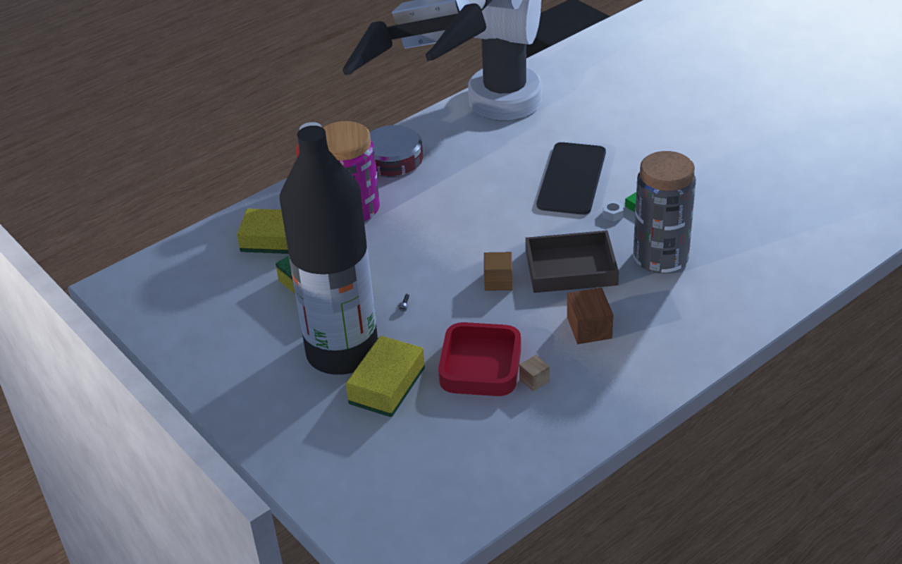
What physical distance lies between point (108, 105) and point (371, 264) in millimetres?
2030

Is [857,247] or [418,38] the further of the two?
[857,247]

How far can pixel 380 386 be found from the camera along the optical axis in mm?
1473

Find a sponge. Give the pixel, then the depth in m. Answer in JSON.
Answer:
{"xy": [385, 376], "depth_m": 1.485}

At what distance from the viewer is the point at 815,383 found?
8.527 feet

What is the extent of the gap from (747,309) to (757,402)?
1.029 metres

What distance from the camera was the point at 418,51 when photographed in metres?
3.625

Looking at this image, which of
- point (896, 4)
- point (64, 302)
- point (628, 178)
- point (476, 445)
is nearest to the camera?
point (64, 302)

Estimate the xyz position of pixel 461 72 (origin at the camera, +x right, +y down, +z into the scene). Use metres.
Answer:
(0.029, -0.562, 3.529)

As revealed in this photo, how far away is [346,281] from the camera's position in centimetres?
145.1

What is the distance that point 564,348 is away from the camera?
1.553m

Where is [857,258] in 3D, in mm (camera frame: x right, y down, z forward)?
(512, -30, 1650)

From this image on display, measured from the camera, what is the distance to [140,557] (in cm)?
148.9

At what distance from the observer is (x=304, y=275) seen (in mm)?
1447

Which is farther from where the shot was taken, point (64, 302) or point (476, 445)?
point (476, 445)

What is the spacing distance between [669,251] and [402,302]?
33.6 centimetres

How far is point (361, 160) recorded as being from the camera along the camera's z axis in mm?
1687

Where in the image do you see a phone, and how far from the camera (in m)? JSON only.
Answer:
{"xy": [571, 178], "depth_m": 1.791}

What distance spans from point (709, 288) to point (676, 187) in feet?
0.478
